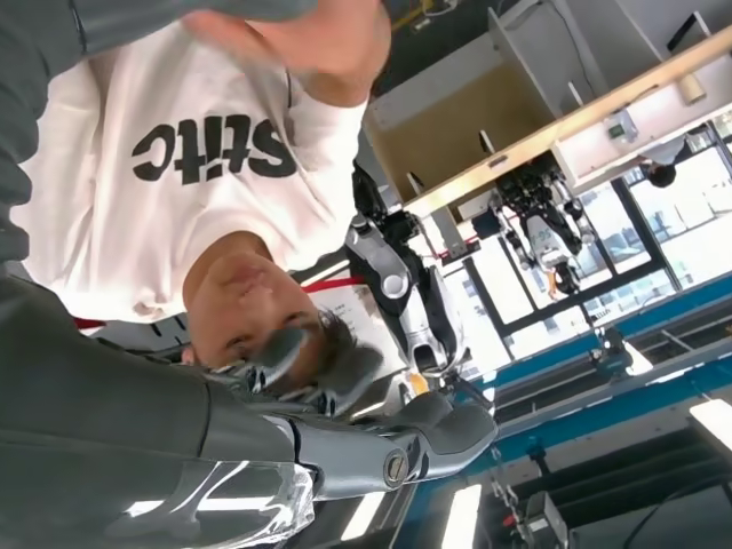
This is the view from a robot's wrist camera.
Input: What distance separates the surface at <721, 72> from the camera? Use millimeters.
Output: Close to 2294 millimeters.
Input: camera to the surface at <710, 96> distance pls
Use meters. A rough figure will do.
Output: 2.31 meters.
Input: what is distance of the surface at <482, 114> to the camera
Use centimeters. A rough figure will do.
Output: Roughly 255 centimeters from the viewpoint.
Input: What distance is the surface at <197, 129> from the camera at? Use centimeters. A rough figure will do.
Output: The depth is 60 centimeters.
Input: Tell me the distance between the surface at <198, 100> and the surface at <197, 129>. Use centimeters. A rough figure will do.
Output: That's roughly 4 centimeters.
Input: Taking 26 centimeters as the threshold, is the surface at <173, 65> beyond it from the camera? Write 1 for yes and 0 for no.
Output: 1
